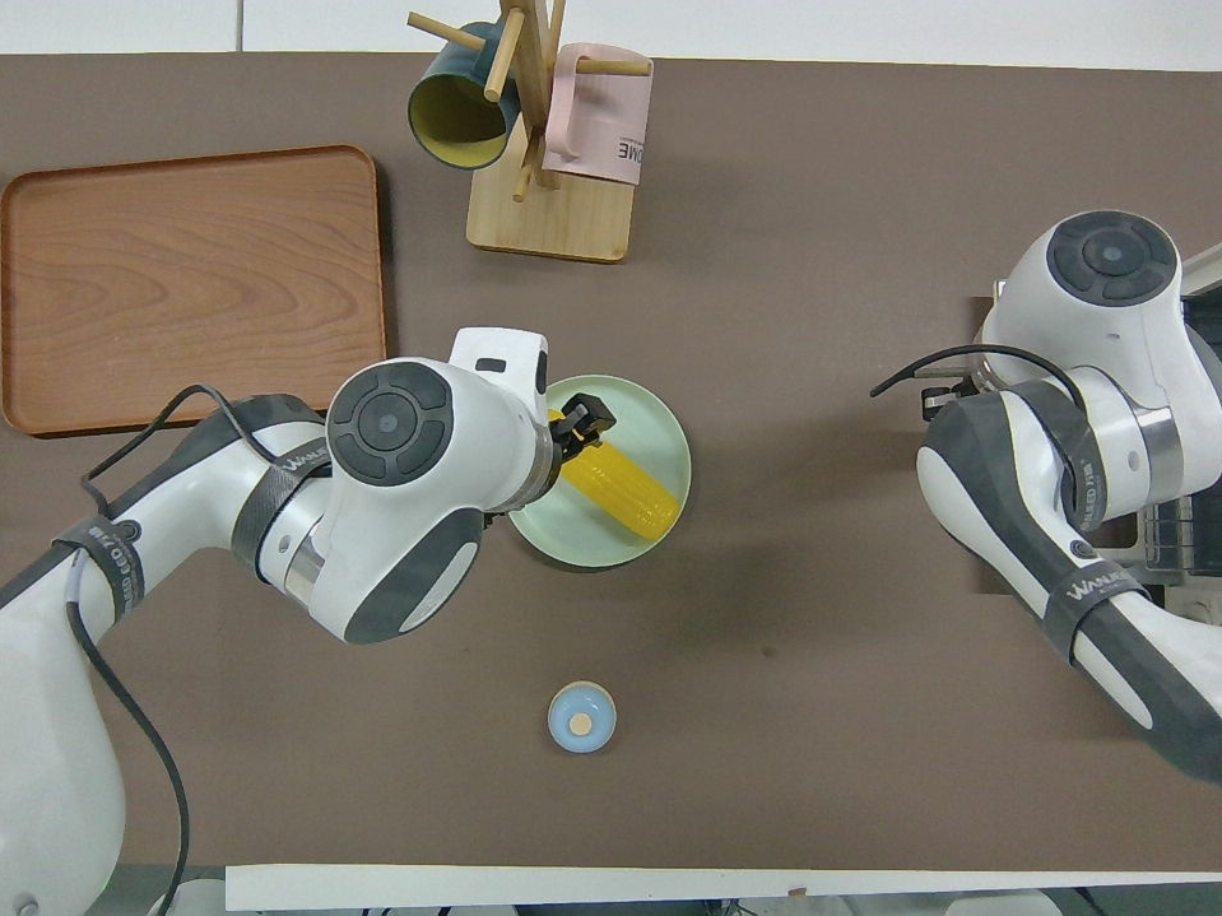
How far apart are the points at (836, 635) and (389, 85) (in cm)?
70.7
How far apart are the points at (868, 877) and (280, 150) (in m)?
0.911
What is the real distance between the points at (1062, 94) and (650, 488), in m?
0.586
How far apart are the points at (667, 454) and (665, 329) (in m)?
0.126
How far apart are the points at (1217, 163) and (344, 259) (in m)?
0.886
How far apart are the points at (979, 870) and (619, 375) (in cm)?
58.0
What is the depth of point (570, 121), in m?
0.668
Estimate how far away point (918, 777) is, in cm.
82.7
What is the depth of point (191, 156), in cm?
87.5
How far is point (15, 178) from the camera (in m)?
0.873
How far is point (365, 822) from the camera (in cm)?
81.8
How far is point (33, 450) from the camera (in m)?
0.848
